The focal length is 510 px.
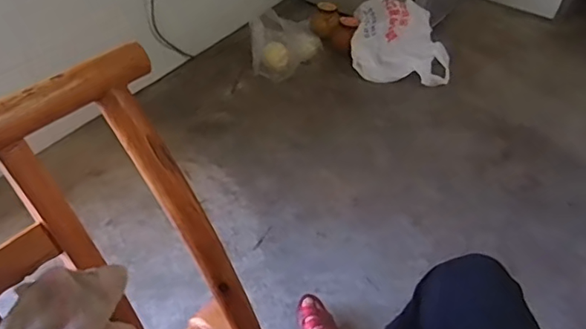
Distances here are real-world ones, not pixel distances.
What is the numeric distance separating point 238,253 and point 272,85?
681mm

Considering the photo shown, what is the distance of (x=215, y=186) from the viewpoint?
1376mm

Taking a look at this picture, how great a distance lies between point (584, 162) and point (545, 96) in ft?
0.95

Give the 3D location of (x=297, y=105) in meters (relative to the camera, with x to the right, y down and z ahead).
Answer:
(0.015, -0.191, 1.624)

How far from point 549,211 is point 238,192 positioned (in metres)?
0.85

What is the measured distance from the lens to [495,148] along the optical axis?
158.3cm

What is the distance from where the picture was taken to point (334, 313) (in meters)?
1.10

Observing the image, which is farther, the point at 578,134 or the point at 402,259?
the point at 578,134

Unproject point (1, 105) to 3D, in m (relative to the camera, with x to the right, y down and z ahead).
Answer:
(-0.257, -0.053, 0.455)

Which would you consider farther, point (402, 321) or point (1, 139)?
point (402, 321)

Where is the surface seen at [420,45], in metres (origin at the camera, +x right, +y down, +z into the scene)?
(0.449, -0.417, 1.763)

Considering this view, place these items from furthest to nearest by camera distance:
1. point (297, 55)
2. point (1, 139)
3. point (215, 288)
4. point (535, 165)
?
point (297, 55) → point (535, 165) → point (215, 288) → point (1, 139)

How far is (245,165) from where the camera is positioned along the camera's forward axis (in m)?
1.44

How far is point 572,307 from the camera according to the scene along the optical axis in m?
1.15

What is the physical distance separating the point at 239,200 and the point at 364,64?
2.438ft

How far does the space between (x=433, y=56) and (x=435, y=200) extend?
2.000 feet

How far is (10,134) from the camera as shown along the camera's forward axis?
17.81 inches

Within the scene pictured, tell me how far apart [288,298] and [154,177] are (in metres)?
0.65

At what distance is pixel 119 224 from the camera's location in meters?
1.24

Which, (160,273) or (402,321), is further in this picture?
(160,273)

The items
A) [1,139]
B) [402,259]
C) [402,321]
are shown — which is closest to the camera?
[1,139]

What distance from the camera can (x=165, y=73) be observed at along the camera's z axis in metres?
1.73

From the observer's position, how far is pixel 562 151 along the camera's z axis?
5.294 feet
